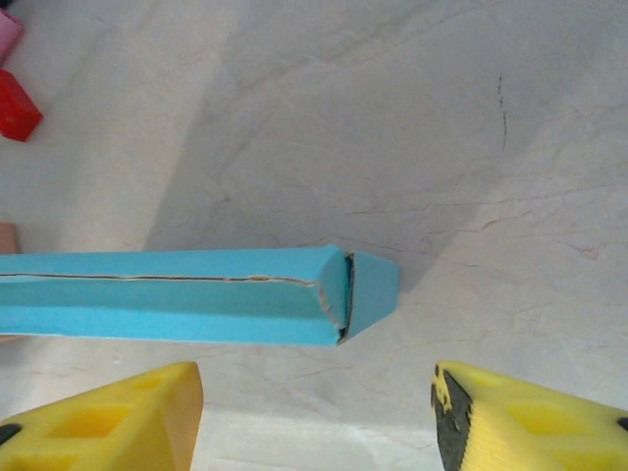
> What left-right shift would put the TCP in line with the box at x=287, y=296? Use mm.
left by 8
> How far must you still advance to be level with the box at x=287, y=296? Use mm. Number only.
18
